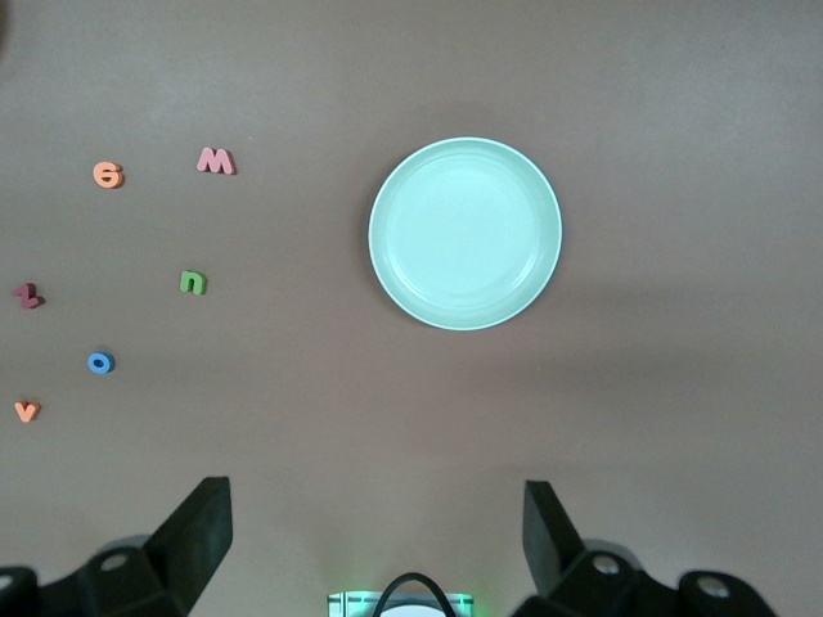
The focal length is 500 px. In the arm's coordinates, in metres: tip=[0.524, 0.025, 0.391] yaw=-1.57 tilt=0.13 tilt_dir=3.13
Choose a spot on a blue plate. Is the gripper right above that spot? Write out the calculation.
Blue plate: pixel (464, 225)
Where the gripper would land: (401, 278)
Offset right in the image ≈ 0.067 m
Offset up in the image ≈ 0.055 m
Image right, in the arm's axes = (cos(yaw), sin(yaw)) = (cos(-1.57), sin(-1.57)) = (0.001, -1.000)
Image up, in the arm's axes = (-sin(yaw), cos(yaw)) = (1.000, 0.001)
Move = offset right × image right + offset up × image up = 0.067 × (0.001, -1.000) + 0.055 × (1.000, 0.001) = (0.055, -0.067) m
Goal = tip + move = (0.524, 0.025) + (0.055, -0.067) = (0.579, -0.042) m
Distance to move = √(0.055² + (-0.067)²) = 0.087 m
Lined up (within 0.02 m)? 0.087 ≥ 0.02, so no
